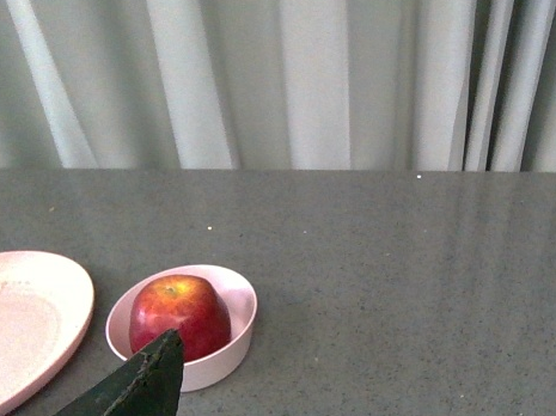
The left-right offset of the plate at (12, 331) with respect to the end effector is 30.4 centimeters to the left.
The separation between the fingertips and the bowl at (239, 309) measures 34.6 centimeters.
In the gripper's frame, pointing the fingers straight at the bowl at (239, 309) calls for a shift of 10.0 centimeters to the left and 20.2 centimeters down.
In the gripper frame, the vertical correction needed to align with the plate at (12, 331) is 21.6 centimeters down.
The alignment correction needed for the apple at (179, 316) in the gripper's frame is 12.9 centimeters to the left and 15.9 centimeters down.
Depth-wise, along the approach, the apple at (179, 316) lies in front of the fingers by 20.1 centimeters.
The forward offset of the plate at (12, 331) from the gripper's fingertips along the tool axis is 24.7 centimeters.
